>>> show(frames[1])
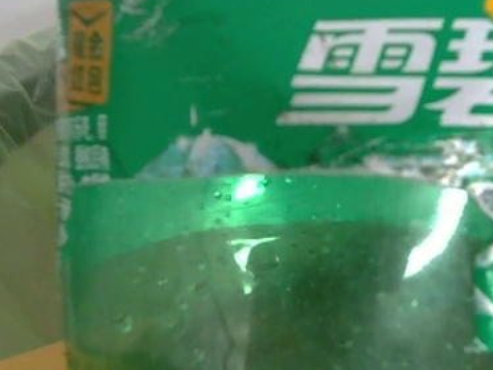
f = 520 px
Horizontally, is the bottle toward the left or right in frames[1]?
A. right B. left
A. right
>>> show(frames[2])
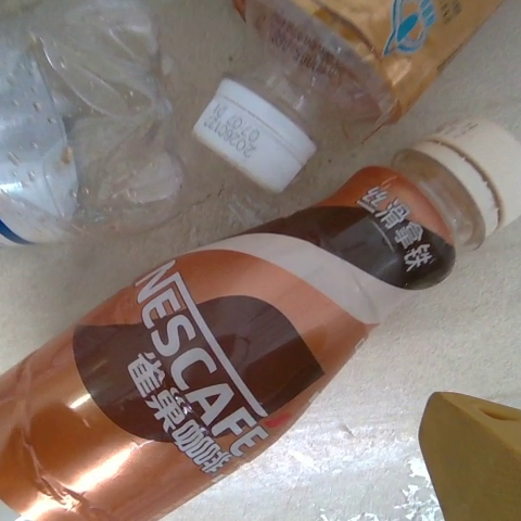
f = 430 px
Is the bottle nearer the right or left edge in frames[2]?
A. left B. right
A. left
